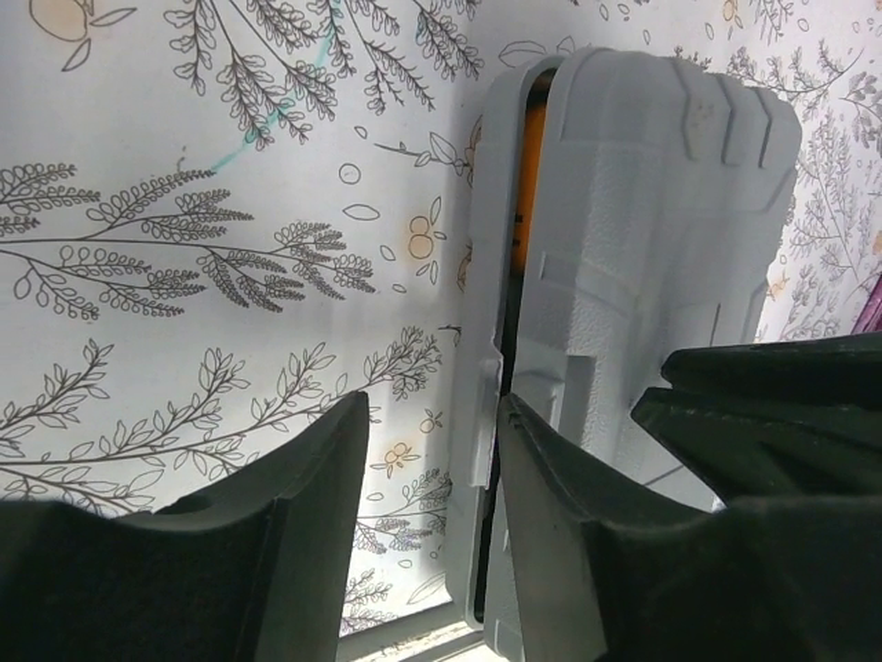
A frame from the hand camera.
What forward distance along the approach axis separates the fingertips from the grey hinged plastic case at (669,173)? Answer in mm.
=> It's 41 mm.
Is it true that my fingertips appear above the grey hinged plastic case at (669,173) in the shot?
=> No.
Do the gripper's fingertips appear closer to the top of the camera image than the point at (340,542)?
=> Yes.
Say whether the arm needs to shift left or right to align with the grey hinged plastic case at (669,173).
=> The grey hinged plastic case at (669,173)? right.
